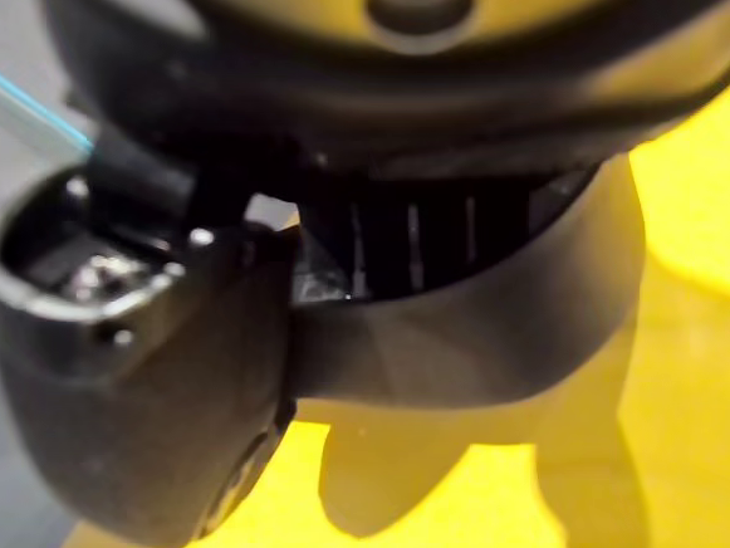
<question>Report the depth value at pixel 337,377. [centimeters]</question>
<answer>9.1</answer>
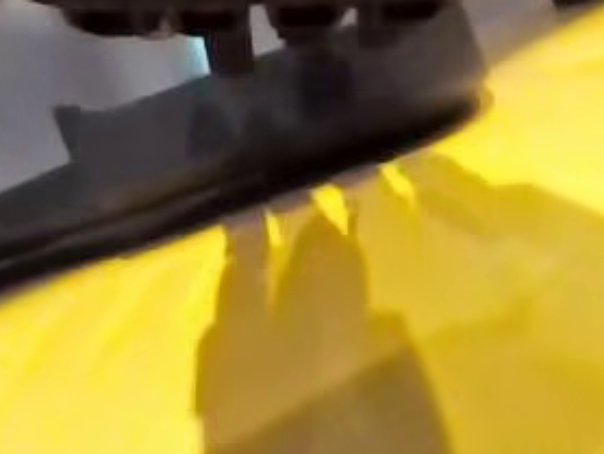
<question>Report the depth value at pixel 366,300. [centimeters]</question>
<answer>16.6</answer>
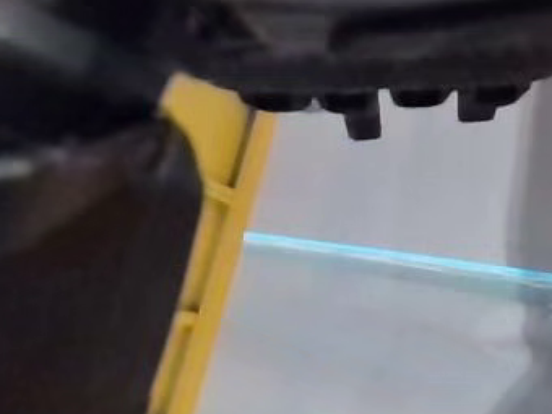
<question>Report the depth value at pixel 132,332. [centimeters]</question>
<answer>6.6</answer>
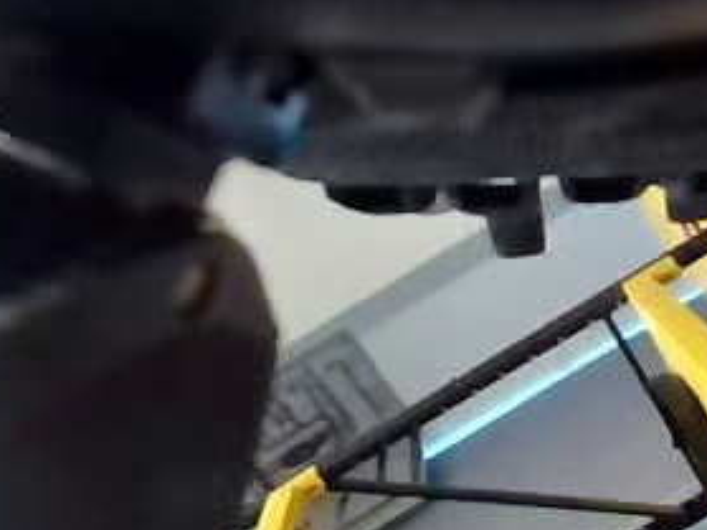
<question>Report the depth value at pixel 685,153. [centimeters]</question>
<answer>6.8</answer>
